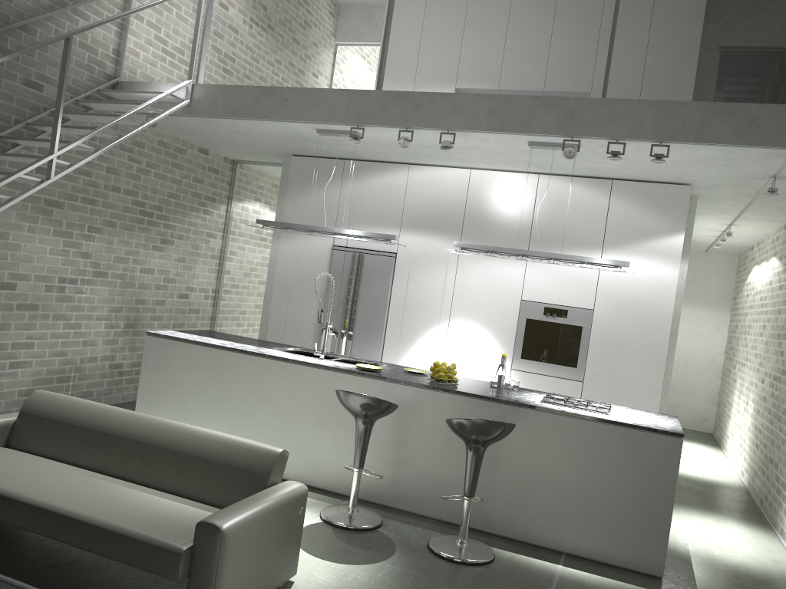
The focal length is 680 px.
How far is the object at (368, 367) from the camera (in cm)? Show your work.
Edge pixels: (355, 365), (382, 368)
Physical size ≈ 21.3 cm
Apparent size = √((382 − 355)² + (368 − 365)²) = 27 px
Depth = focal length × physical size ÷ apparent size = 680 × 21.3 ÷ 27 = 536.4 cm
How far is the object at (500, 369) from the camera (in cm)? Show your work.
Edge pixels: (505, 353), (493, 386)
Physical size ≈ 28.4 cm
Apparent size = √((505 − 493)² + (386 − 353)²) = 35 px
Depth = focal length × physical size ÷ apparent size = 680 × 28.4 ÷ 35 = 551.8 cm
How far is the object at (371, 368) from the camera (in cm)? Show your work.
Edge pixels: (356, 366), (382, 370)
Physical size ≈ 20.5 cm
Apparent size = √((382 − 356)² + (370 − 366)²) = 26 px
Depth = focal length × physical size ÷ apparent size = 680 × 20.5 ÷ 26 = 536.2 cm
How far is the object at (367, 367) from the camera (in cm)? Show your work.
Edge pixels: (356, 366), (382, 368)
Physical size ≈ 20.5 cm
Apparent size = √((382 − 356)² + (368 − 366)²) = 26 px
Depth = focal length × physical size ÷ apparent size = 680 × 20.5 ÷ 26 = 536.2 cm
